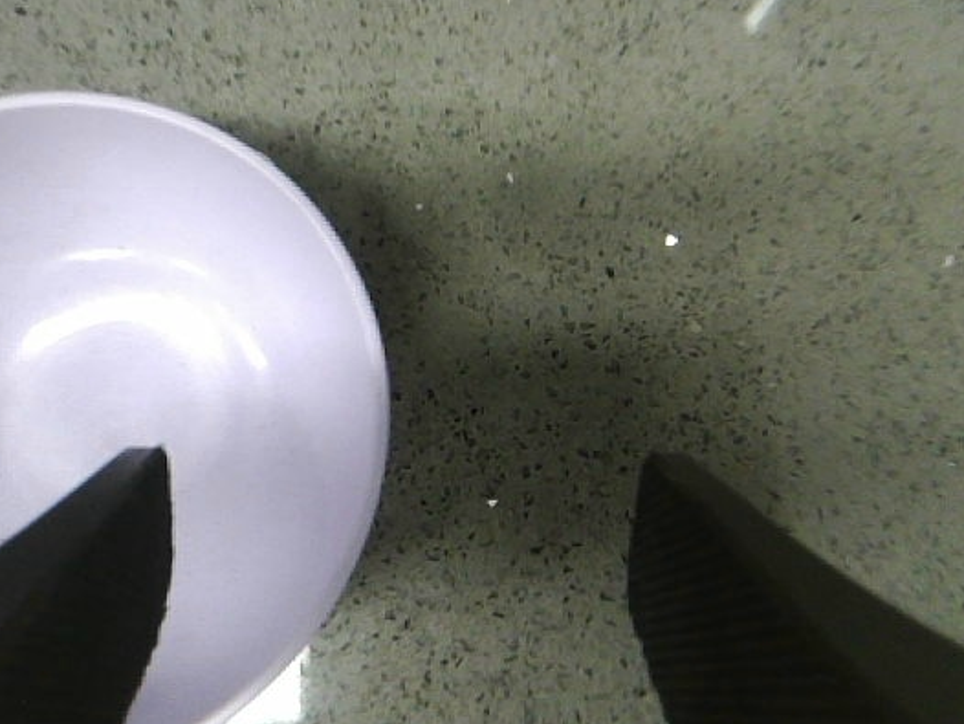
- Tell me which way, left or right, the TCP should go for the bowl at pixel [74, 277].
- left
